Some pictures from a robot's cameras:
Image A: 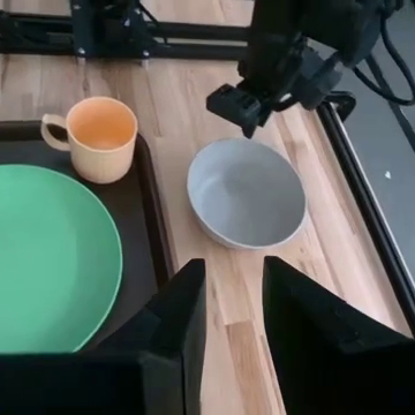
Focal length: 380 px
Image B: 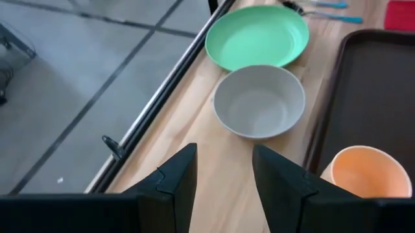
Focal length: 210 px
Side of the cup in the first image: left.
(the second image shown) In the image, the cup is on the right.
